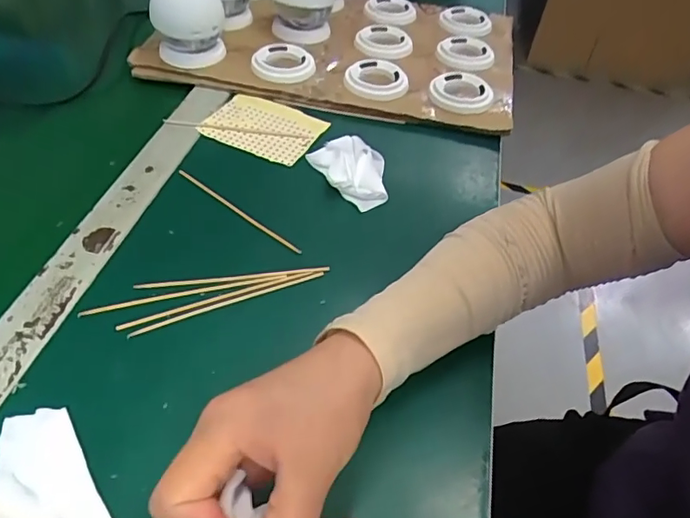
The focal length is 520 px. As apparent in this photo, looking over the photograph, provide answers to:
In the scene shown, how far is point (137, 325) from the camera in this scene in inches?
14.23

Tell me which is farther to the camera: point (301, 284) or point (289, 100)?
point (289, 100)

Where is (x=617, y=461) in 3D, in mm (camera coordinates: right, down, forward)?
(233, 174, 445)

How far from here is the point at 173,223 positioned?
43.2 centimetres

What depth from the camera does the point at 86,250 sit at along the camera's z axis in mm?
407

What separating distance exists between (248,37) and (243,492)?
0.616 m

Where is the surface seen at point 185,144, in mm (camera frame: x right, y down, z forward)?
(-160, -115, 522)

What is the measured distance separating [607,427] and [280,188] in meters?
0.406

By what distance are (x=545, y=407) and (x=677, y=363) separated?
1.077ft

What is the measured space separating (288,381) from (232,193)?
0.273 m

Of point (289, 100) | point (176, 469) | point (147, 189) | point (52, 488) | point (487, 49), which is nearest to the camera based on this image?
point (176, 469)

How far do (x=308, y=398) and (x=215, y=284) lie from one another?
0.192 meters

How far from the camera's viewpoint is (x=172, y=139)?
0.522 metres

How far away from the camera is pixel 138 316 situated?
0.367 metres

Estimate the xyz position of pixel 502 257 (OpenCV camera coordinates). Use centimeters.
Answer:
(9.9, -0.1, 32.6)

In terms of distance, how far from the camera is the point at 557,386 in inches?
53.02

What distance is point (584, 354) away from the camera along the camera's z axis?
1339 millimetres

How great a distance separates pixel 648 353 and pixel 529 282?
117.0cm

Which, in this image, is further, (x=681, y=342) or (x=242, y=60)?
(x=681, y=342)

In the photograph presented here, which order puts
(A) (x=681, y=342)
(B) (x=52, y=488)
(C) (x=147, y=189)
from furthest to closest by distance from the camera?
1. (A) (x=681, y=342)
2. (C) (x=147, y=189)
3. (B) (x=52, y=488)

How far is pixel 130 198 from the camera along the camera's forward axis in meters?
0.455

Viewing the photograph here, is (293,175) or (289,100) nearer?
(293,175)

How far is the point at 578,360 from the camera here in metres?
1.344
